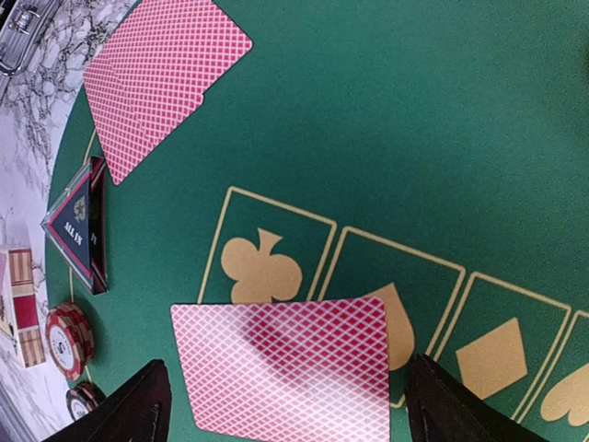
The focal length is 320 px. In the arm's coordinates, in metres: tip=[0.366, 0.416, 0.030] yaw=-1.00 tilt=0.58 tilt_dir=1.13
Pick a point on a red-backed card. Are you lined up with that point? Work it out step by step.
Red-backed card: at (293, 372)
Spot straight below the gripper: (303, 362)
Offset right in the image ≈ -0.004 m
Offset up in the image ≈ -0.006 m
Image right, in the arm's axes = (cos(yaw), sin(yaw)) = (cos(-1.00), sin(-1.00)) = (0.540, -0.841)
Image up, in the arm's axes = (-sin(yaw), cos(yaw)) = (0.841, 0.540)
Move = offset right × image right + offset up × image up = -0.004 × (0.540, -0.841) + (-0.006) × (0.841, 0.540) = (-0.007, 0.000) m
Goal = tip + move = (0.366, 0.416) + (-0.007, 0.000) = (0.359, 0.416) m
Length of the move = √((-0.007)² + 0.000²) = 0.007 m
Lined up (within 0.02 m)? 0.007 < 0.02, so yes
